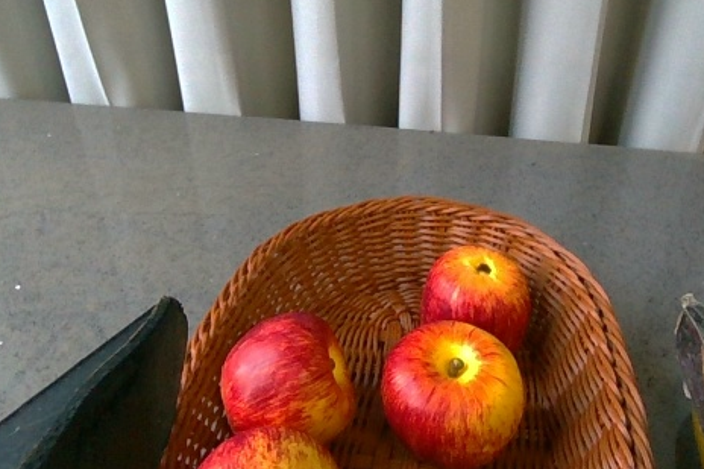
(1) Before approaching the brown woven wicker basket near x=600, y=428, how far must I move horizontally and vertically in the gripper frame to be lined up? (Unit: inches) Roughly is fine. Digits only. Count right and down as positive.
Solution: [4, 7]
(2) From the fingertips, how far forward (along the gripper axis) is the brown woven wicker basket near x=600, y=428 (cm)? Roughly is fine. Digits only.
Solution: 12
